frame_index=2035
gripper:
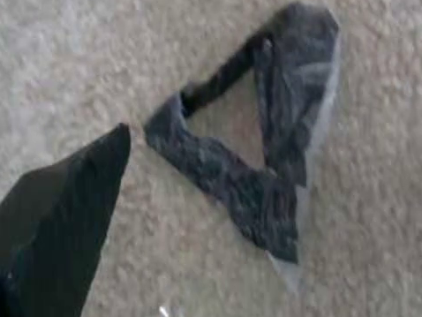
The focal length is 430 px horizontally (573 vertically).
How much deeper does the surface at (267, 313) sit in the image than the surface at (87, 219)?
2.3 cm
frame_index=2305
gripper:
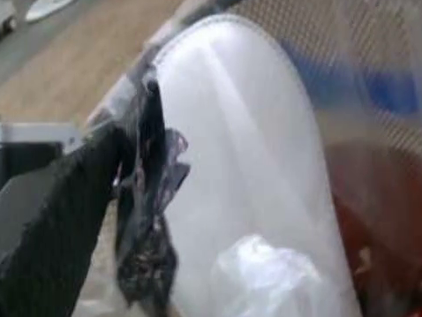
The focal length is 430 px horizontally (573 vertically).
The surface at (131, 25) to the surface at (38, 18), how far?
77.9 cm
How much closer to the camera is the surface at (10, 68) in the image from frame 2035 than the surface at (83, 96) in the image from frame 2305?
116.4 cm
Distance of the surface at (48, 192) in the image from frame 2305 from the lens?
9.6 cm
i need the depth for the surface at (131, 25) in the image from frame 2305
162.1 cm
